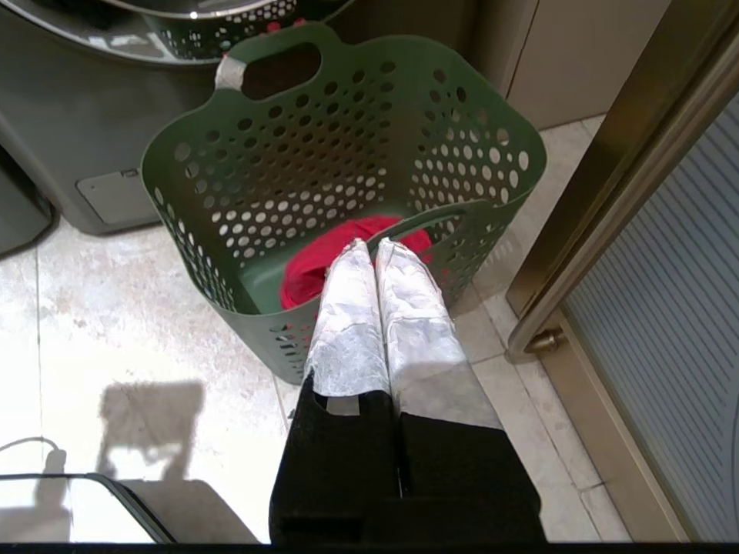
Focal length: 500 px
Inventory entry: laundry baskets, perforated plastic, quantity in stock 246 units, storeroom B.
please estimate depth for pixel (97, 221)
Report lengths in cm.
76.5 centimeters
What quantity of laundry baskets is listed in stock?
246 units
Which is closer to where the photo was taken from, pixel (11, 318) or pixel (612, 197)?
pixel (612, 197)
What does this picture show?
A gripper with white-wrapped fingers reaches over a green laundry basket holding a red cloth, on a pale tiled floor.
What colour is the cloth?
The cloth is red.
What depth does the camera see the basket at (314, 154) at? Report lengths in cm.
68.2 centimeters
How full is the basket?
The basket is nearly empty.
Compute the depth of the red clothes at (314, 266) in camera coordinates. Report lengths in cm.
69.1 centimeters
